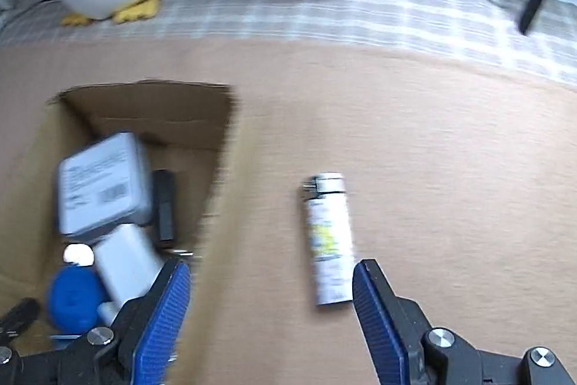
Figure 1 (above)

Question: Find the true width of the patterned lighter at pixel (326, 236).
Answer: I'd say 26 mm.

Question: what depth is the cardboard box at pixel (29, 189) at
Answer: Roughly 230 mm.

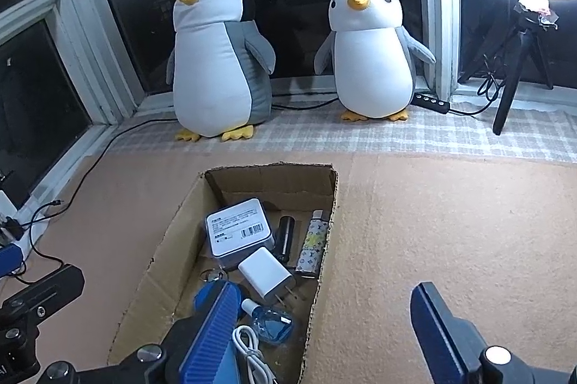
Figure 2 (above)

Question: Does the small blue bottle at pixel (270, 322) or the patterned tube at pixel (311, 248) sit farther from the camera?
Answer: It would be the patterned tube.

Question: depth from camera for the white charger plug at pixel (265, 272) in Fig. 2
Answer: 310 mm from the camera.

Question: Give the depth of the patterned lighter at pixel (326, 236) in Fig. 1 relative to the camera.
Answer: Estimated at 209 mm.

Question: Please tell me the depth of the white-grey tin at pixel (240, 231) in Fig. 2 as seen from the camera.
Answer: Maybe 346 mm.

